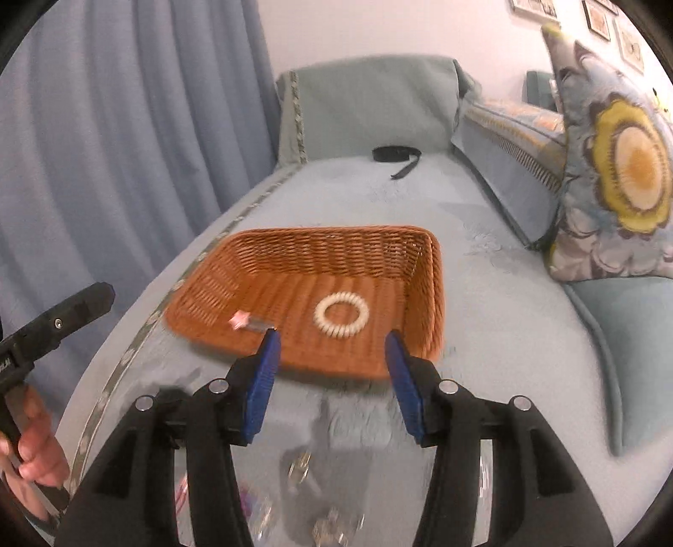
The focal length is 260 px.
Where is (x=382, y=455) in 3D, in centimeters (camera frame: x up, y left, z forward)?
(-14.5, -3.7, 17.0)

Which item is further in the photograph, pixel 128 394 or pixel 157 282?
pixel 157 282

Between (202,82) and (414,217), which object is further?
(202,82)

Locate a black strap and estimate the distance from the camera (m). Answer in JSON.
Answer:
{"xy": [395, 155], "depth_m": 0.862}

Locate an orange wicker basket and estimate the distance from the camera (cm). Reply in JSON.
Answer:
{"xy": [268, 261], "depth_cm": 37.5}

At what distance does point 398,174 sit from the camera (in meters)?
0.682

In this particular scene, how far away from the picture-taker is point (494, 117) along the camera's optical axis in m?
0.536

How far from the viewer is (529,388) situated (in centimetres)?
18.6

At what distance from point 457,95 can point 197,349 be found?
117.2 cm

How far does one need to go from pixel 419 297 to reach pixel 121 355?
43.7 centimetres

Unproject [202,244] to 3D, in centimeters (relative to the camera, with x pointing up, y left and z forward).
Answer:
(6.5, 30.0, 53.2)

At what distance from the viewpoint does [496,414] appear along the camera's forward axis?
61 millimetres

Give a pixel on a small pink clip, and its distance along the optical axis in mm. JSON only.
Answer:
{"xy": [242, 320], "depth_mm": 281}

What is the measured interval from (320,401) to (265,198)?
0.619m

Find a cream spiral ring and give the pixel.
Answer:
(341,314)

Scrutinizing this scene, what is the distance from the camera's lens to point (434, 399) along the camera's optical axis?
0.234ft

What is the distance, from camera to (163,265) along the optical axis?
608mm

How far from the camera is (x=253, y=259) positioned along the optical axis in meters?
0.380

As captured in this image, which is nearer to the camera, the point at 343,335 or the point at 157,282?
the point at 343,335

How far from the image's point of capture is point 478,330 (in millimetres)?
251

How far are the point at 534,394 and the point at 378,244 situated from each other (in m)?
0.248

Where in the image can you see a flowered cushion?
(620, 177)
